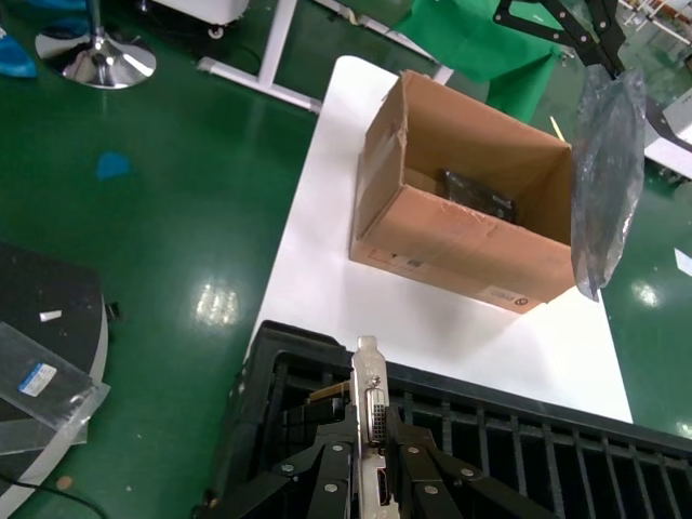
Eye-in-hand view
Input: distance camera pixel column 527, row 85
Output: 58.0 inches
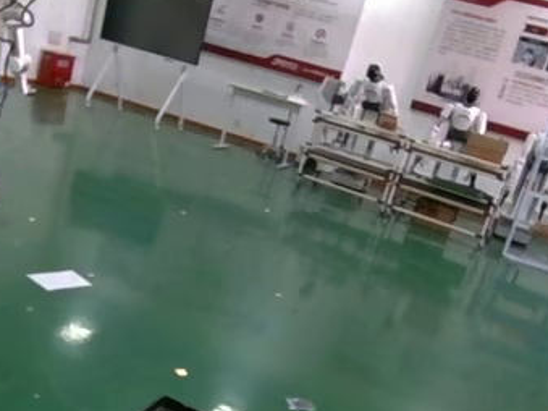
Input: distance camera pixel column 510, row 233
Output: 258.8 inches
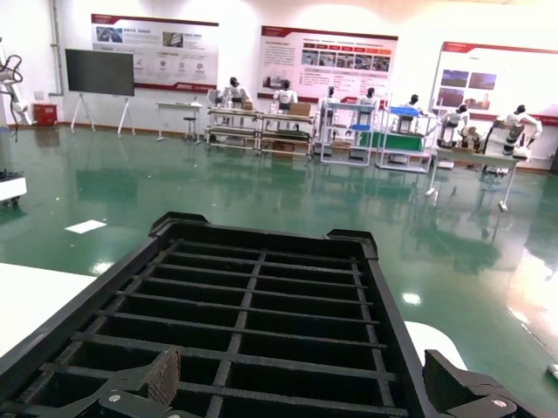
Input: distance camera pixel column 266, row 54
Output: 276.3 inches
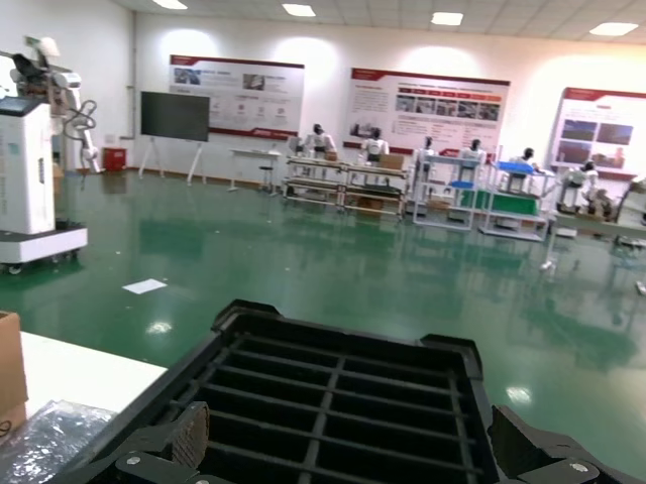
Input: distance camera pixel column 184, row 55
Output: 301.6 inches
